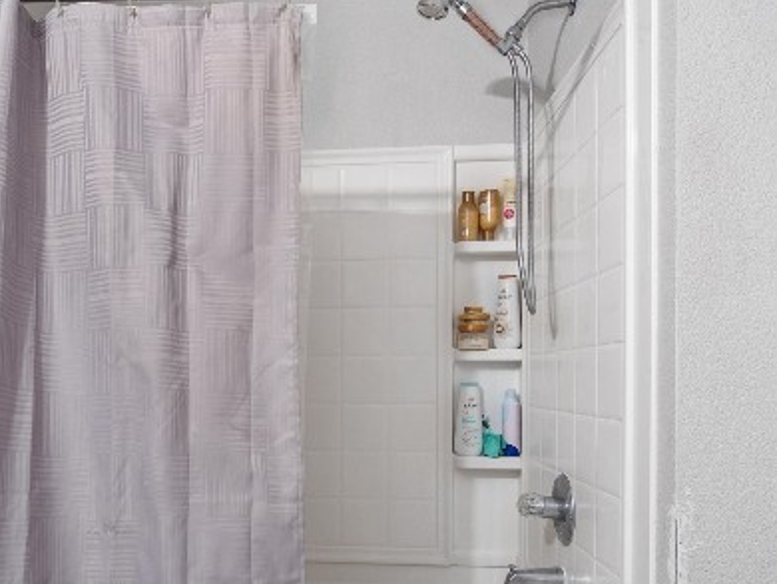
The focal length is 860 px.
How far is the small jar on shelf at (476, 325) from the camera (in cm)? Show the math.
Edges: (474, 305), (474, 351)
Actual size ~ 14.3 cm
Size in pixels = 351 - 305 = 46 px
Distance from the camera = focal length * actual size / size in pixels = 860 * 14.3 / 46 = 267.3 cm
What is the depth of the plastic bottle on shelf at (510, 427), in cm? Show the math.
Edges: (510, 389), (510, 458)
Actual size ~ 21.3 cm
Size in pixels = 458 - 389 = 69 px
Distance from the camera = focal length * actual size / size in pixels = 860 * 21.3 / 69 = 265.5 cm
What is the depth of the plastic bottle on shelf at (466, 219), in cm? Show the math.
Edges: (467, 190), (467, 242)
Actual size ~ 16.1 cm
Size in pixels = 242 - 190 = 52 px
Distance from the camera = focal length * actual size / size in pixels = 860 * 16.1 / 52 = 266.3 cm
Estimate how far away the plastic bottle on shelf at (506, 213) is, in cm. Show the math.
Edges: (508, 177), (506, 242)
Actual size ~ 20.3 cm
Size in pixels = sqrt((508 - 506)**2 + (242 - 177)**2) = 65 px
Distance from the camera = focal length * actual size / size in pixels = 860 * 20.3 / 65 = 268.6 cm
